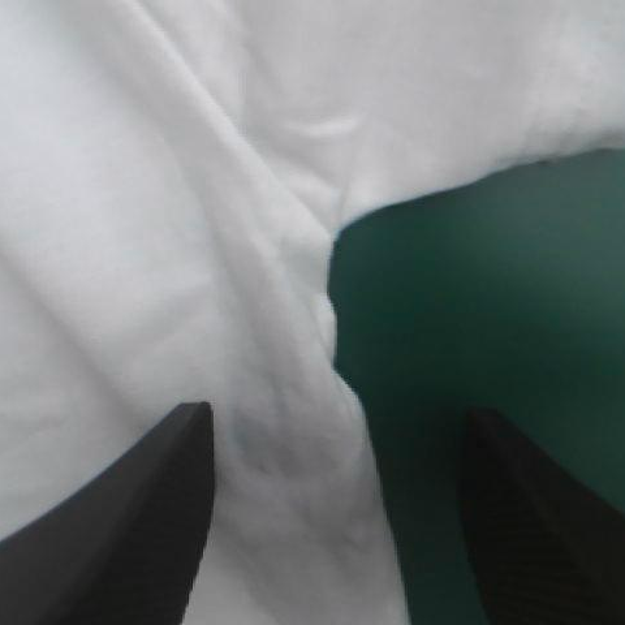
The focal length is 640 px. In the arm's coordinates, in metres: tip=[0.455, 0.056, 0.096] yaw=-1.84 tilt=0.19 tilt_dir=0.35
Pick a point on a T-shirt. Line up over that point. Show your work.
T-shirt: at (143, 172)
Going straight down, the gripper lands at: (338, 442)
Error right in the image ≈ -0.040 m
Error up in the image ≈ 0.051 m
Image right, in the arm's axes = (cos(yaw), sin(yaw)) = (cos(-1.84), sin(-1.84)) = (-0.266, -0.964)
Image up, in the arm's axes = (-sin(yaw), cos(yaw)) = (0.964, -0.266)
Move = error right × image right + error up × image up = -0.040 × (-0.266, -0.964) + 0.051 × (0.964, -0.266) = (0.060, 0.025) m
Goal = tip + move = (0.455, 0.056) + (0.060, 0.025) = (0.515, 0.081) m
Length of the move = √(0.060² + 0.025²) = 0.065 m
Lined up to begin with (within 0.02 m)? 0.065 ≥ 0.02, so no
